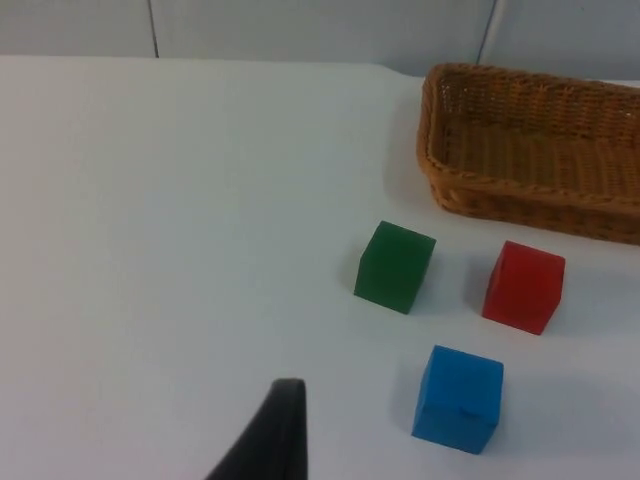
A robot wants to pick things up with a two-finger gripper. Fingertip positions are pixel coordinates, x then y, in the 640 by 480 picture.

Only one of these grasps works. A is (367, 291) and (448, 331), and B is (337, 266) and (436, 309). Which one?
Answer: B

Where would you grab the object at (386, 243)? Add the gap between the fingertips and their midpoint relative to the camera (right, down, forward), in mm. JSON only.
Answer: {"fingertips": [[354, 257], [434, 288]], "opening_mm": 72, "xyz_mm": [59, 18, 518]}

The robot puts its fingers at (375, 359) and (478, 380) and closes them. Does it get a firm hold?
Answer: No

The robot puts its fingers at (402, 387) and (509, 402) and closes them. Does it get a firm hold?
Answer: Yes

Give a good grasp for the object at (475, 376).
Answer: [[405, 390], [505, 418]]

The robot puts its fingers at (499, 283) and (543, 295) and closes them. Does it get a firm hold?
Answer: No

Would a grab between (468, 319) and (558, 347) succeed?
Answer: No

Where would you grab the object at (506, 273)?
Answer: [[478, 278], [563, 304]]

